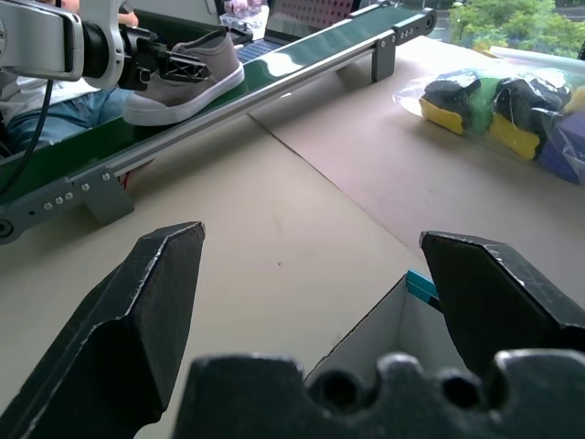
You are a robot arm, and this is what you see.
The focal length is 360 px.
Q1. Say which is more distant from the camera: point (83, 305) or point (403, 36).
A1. point (403, 36)

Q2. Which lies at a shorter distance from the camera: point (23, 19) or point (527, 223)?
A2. point (23, 19)

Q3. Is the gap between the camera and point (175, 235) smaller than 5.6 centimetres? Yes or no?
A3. no

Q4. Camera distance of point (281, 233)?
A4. 36.9 centimetres

